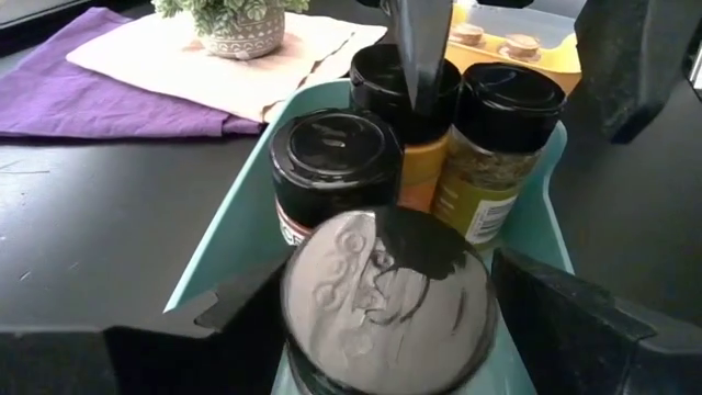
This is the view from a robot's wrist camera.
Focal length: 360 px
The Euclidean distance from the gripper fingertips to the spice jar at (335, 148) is 4.0cm.
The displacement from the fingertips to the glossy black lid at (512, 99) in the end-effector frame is 5.3cm to the right, 4.5cm up and 5.1cm forward.
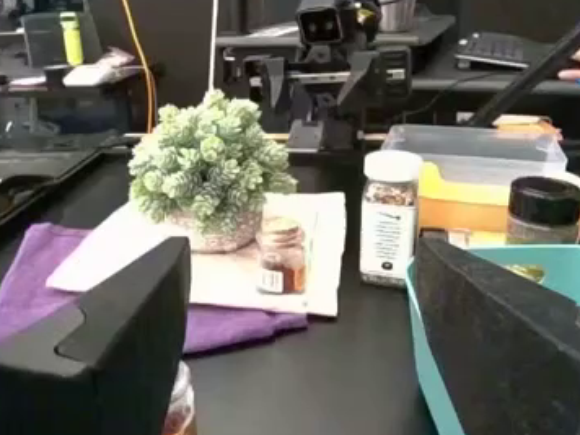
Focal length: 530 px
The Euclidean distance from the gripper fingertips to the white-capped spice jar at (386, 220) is 33.2cm.
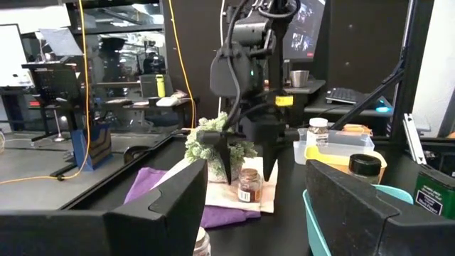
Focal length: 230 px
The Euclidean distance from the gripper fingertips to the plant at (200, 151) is 34.3cm.
